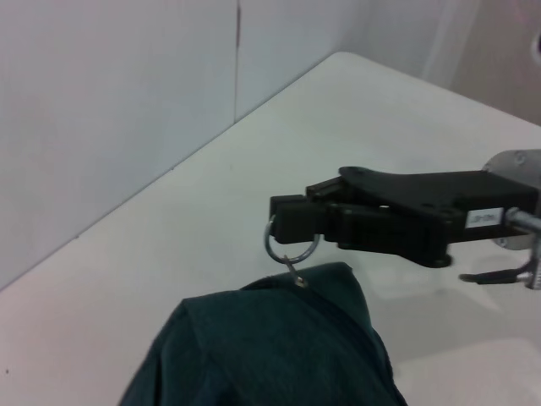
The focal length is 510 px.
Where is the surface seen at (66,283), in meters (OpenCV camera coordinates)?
(-0.175, 0.069, 0.457)

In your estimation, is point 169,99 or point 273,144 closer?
point 169,99

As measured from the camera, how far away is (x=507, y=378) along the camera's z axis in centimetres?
42.5

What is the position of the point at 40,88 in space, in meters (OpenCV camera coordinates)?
(-0.165, -0.086, 0.381)

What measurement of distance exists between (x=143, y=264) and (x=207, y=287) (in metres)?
0.065

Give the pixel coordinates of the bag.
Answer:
[270,347]

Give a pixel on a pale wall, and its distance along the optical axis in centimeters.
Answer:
(111, 94), 44.0 centimeters

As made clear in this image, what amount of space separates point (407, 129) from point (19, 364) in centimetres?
50.3

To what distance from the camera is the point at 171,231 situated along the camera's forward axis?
507mm

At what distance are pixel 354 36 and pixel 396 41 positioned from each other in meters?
0.194

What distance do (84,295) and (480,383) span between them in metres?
0.338

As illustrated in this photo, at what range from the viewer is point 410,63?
108.5cm

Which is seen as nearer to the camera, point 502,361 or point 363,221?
point 363,221

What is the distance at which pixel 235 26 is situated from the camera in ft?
1.759

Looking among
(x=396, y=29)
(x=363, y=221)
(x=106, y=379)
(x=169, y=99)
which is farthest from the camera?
(x=396, y=29)

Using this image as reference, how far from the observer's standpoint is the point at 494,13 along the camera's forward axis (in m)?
1.053

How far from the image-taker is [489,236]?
0.326 metres

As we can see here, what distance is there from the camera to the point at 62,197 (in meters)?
0.456

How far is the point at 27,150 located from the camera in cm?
39.9
